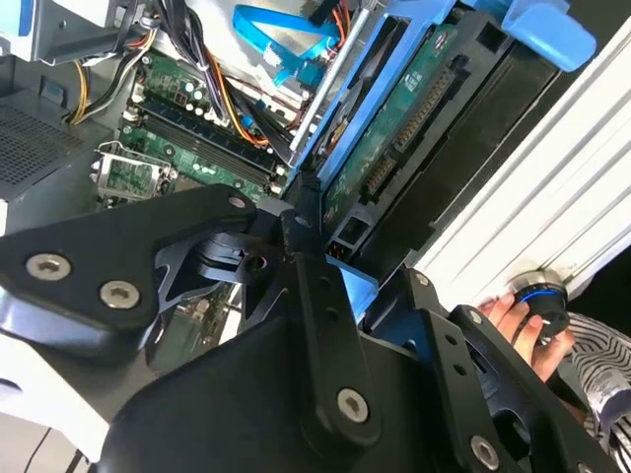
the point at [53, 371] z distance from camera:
6.3 centimeters
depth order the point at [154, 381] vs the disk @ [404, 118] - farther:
The disk @ [404, 118]
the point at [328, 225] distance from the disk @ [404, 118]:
4.3 centimeters
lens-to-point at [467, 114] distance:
11.0 centimeters
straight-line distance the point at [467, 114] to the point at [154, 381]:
10.2 centimeters
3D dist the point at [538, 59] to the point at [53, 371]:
12.8 centimeters
